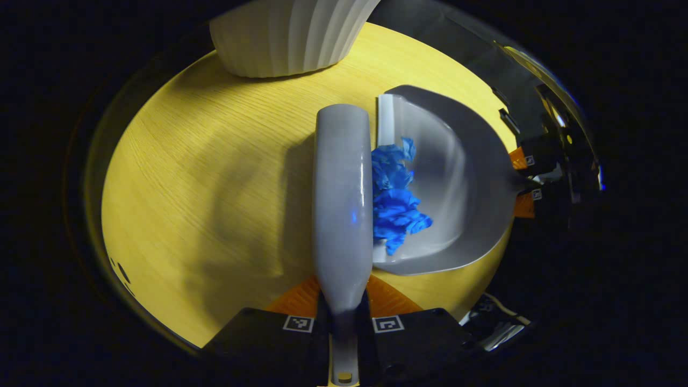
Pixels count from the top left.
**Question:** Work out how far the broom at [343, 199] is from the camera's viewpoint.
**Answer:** 0.106 m

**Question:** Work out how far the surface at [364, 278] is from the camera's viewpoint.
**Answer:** 0.103 m

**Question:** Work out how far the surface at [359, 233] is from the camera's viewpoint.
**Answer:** 0.103 m

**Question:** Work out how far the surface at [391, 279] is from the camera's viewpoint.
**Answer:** 0.192 m

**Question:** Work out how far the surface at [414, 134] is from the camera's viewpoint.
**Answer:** 0.192 m

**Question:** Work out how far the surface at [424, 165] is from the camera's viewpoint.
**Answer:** 0.194 m

